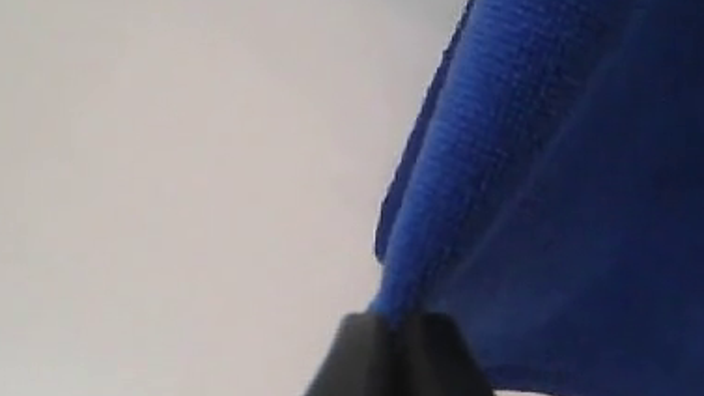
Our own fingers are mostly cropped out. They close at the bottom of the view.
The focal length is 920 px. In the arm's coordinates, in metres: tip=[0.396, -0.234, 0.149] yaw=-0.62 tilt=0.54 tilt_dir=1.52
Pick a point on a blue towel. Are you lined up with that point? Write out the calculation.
Blue towel: at (688, 195)
Going straight down, the gripper lands at: (537, 303)
Error right in the picture ~ 0.037 m
Error up in the picture ~ 0.028 m
Picture right, in the arm's axes = (cos(yaw), sin(yaw)) = (cos(-0.62), sin(-0.62)) = (0.814, -0.581)
Picture up, in the arm's axes = (-sin(yaw), cos(yaw)) = (0.581, 0.814)
Move = error right * picture right + error up * picture up = 0.037 * (0.814, -0.581) + 0.028 * (0.581, 0.814) = (0.046, 0.001) m
New position = tip + move = (0.396, -0.234) + (0.046, 0.001) = (0.442, -0.233) m
Length of the move = sqrt(0.046**2 + 0.001**2) = 0.046 m
Lined up (within 0.02 m)? 0.046 >= 0.02, so no
